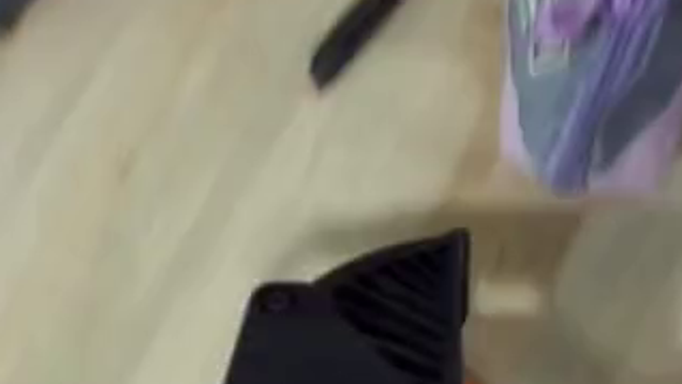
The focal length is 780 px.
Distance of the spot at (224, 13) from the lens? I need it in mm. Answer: The distance between the camera and the spot at (224, 13) comes out to 377 mm.
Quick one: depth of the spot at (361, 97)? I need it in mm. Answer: From the look of it, the spot at (361, 97) is 358 mm from the camera.
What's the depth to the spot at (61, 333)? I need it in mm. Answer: Looking through the camera, the spot at (61, 333) is about 370 mm away.
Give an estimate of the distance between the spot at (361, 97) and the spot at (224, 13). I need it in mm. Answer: The estimated distance from the spot at (224, 13) to the spot at (361, 97) is 77 mm.
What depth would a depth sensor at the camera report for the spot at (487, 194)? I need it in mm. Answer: The spot at (487, 194) appears at a camera distance of 340 mm.
